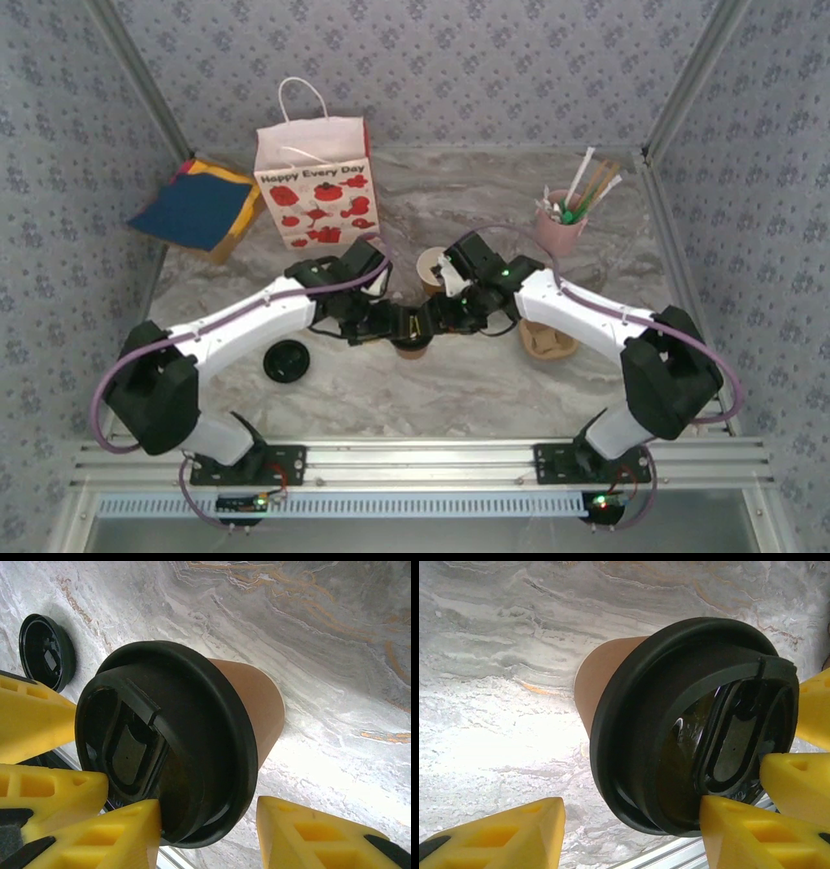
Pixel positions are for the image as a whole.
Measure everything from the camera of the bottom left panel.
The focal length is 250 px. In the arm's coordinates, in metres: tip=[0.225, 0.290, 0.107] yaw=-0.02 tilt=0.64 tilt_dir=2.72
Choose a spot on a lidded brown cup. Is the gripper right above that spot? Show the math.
Lidded brown cup: pixel (174, 740)
Spot straight below the gripper: (209, 810)
Error right in the picture ≈ 0.000 m
Error up in the picture ≈ 0.032 m
Picture right, in the arm's axes = (cos(yaw), sin(yaw)) = (cos(-0.02), sin(-0.02)) = (1.000, -0.020)
Picture up, in the arm's axes = (-sin(yaw), cos(yaw)) = (0.020, 1.000)
Move = error right × picture right + error up × picture up = 0.000 × (1.000, -0.020) + 0.032 × (0.020, 1.000) = (0.001, 0.032) m
New position = tip + move = (0.225, 0.290) + (0.001, 0.032) = (0.226, 0.322) m
Distance to move = √(0.001² + 0.032²) = 0.032 m
Lined up (within 0.02 m)? 0.032 ≥ 0.02, so no
